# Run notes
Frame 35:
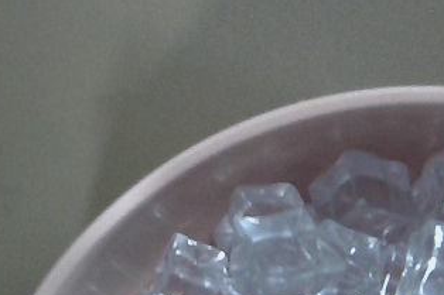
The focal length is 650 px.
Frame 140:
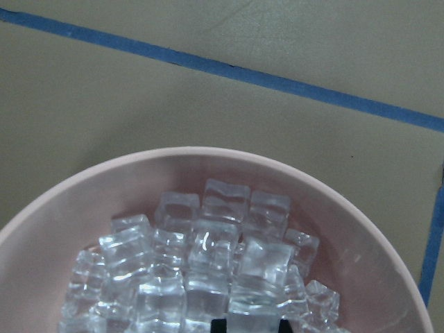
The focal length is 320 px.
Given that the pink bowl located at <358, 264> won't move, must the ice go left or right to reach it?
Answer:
right
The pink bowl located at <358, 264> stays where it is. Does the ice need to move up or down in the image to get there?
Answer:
down
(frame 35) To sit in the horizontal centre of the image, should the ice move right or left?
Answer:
left
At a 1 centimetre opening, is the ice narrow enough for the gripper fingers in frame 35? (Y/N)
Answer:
N
